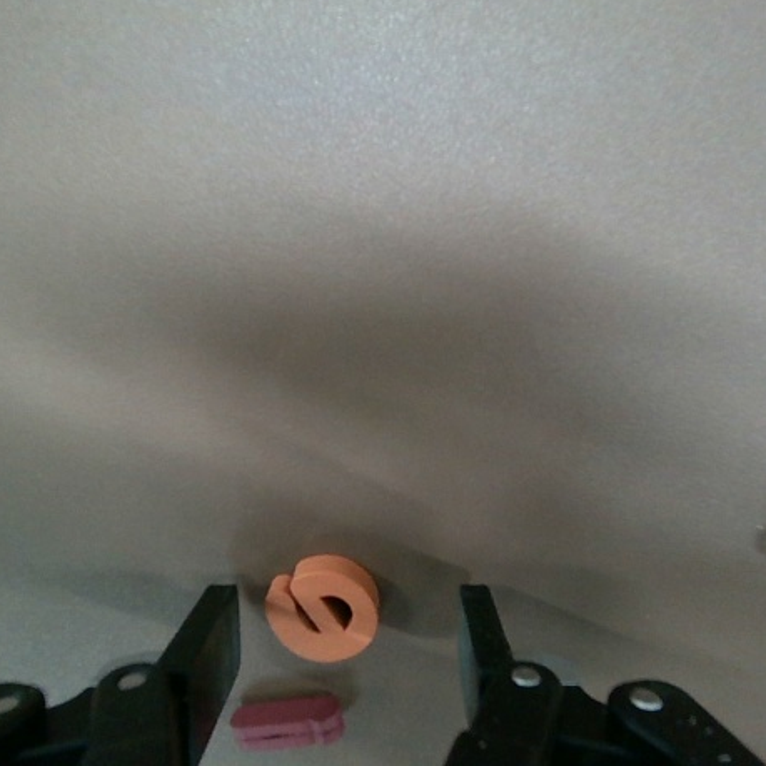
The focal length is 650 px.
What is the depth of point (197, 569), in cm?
15.6
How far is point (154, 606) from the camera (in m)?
0.16
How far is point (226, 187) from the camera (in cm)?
13.0
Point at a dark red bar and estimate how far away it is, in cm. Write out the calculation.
Location: (287, 721)
Edges: (235, 730), (342, 716)
Size in pixels = sqrt((342 - 235)^2 + (730 - 716)^2) = 108 px
Physical size: about 2.8 cm
Depth = focal length * physical size / size in pixels = 650 * 2.8 / 108 = 16.9 cm
